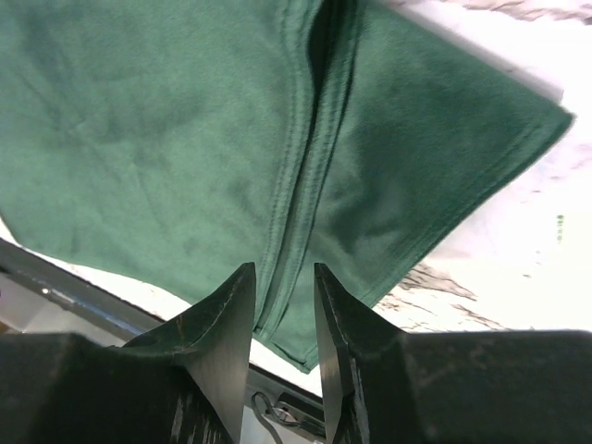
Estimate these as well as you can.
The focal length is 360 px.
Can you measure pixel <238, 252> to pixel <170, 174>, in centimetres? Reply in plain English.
The actual distance between pixel <238, 252> and pixel <170, 174> is close to 5.6 cm.
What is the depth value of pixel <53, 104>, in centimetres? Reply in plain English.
Relative to the camera, pixel <53, 104> sits at a depth of 17.7 cm.
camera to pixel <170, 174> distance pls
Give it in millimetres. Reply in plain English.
The estimated depth of pixel <170, 174> from the camera is 176 mm.
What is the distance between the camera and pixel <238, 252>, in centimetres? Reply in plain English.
The distance from the camera to pixel <238, 252> is 20.2 cm.
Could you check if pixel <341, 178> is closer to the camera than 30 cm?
yep
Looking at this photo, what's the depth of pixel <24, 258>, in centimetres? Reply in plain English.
Pixel <24, 258> has a depth from the camera of 40.7 cm.
